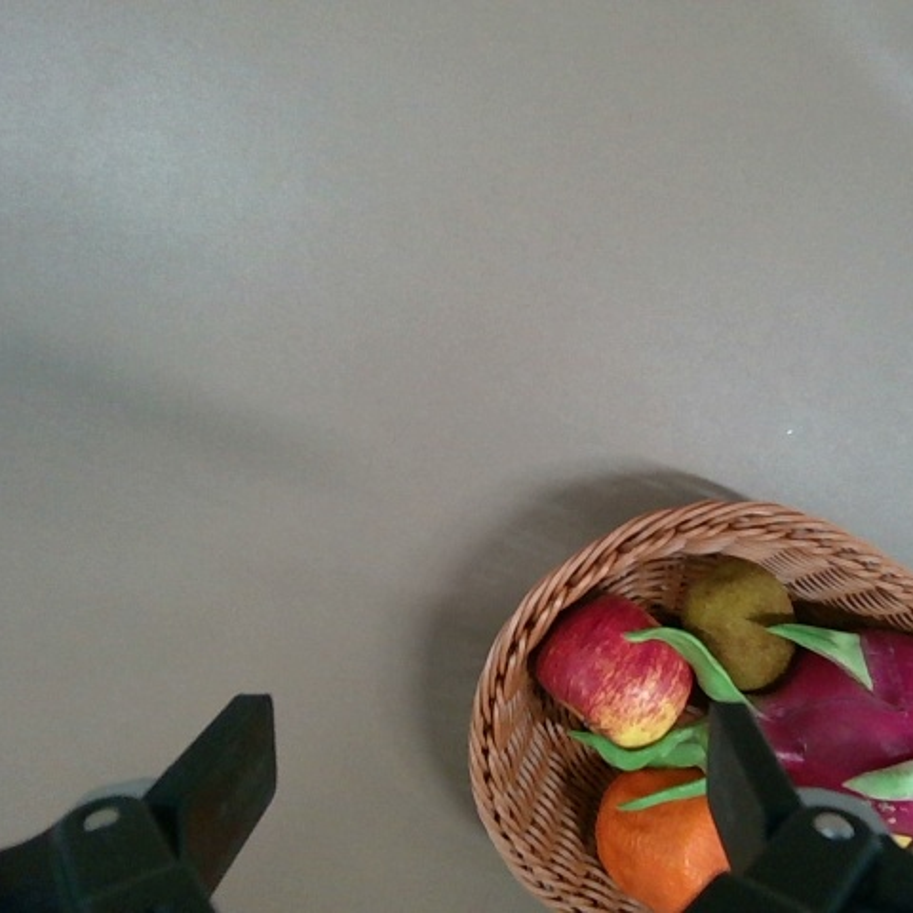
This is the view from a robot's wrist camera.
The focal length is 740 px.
How far is the basket at [539, 784] displaced sideways from the gripper fingers? Report lengths in cm. Tell me briefly.
Answer: That's 1.0 centimetres to the right.
From the wrist camera, does the apple at [628, 689] show up left or right of the gripper? Tell me briefly.
Answer: My answer: right.
By how much should the gripper move forward to bring its tips level with the basket at [539, 784]? Report lengths in cm. Tell me briefly.
Answer: 21.4 centimetres along the approach axis.
How far are the tips of the gripper jaws from the green fruit at [737, 600]? Report lengths in cm. Tell me briefly.
Answer: roughly 22.6 centimetres
